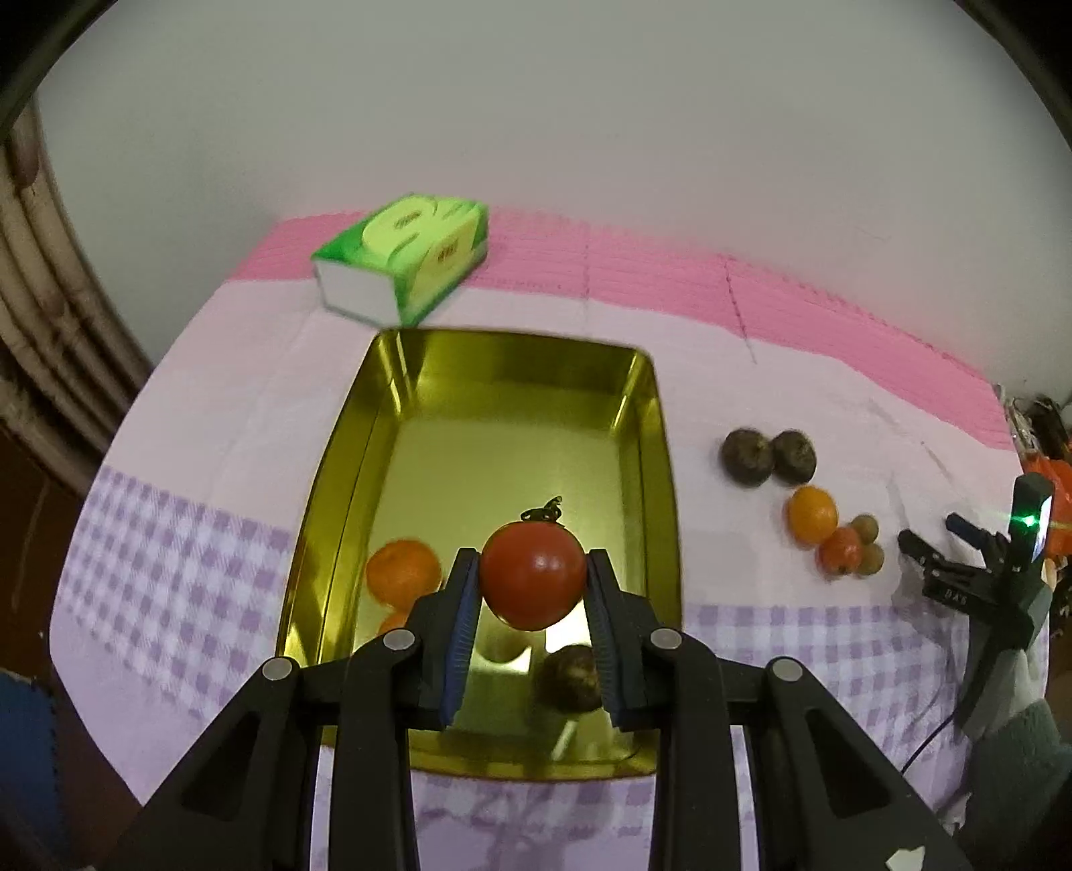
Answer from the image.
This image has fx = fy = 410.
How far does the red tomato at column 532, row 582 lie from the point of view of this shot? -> It's about 0.103 metres away.
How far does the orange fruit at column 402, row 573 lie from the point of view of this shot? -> It's about 0.183 metres away.
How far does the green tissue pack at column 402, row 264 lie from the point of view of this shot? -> It's about 0.265 metres away.
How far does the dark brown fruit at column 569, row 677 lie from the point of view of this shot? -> It's about 0.172 metres away.
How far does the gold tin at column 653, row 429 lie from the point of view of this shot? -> It's about 0.230 metres away.
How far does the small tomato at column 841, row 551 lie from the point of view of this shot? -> It's about 0.211 metres away.
